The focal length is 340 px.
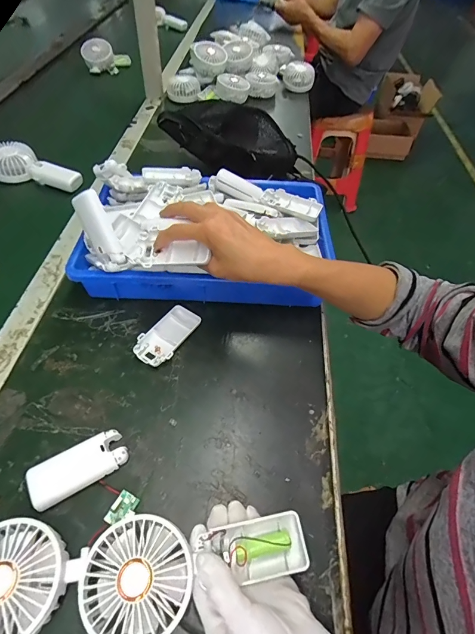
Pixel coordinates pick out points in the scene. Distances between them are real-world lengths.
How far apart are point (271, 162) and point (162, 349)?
1.645 ft

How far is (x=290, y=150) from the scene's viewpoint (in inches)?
28.26

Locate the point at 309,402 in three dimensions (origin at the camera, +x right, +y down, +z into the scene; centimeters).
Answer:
(8.9, 10.6, 42.5)

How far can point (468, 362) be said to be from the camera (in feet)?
1.013

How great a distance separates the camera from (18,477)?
35.8cm

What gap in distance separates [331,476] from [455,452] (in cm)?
100.6

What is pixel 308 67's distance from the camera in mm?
1068

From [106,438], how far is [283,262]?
0.267 meters

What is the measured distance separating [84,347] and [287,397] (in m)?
0.275

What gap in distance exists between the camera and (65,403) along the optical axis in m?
0.409

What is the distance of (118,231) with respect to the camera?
1.550ft

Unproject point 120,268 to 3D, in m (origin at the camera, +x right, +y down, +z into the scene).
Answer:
(-0.151, -0.063, 0.443)

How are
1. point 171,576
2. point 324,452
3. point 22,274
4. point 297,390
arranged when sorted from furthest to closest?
point 22,274
point 297,390
point 324,452
point 171,576

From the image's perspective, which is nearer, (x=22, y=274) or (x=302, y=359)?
(x=302, y=359)

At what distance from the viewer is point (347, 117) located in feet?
5.621

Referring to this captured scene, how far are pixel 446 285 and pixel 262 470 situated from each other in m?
0.285

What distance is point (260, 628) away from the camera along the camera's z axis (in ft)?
0.799

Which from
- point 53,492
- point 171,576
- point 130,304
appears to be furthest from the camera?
point 130,304

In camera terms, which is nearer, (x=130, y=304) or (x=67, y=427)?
(x=67, y=427)

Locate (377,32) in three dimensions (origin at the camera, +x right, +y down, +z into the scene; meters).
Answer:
(0.573, -1.164, 1.412)

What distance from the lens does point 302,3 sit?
157.7cm

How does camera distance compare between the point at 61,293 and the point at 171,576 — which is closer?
the point at 171,576

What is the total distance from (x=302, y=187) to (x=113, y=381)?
1.467 feet
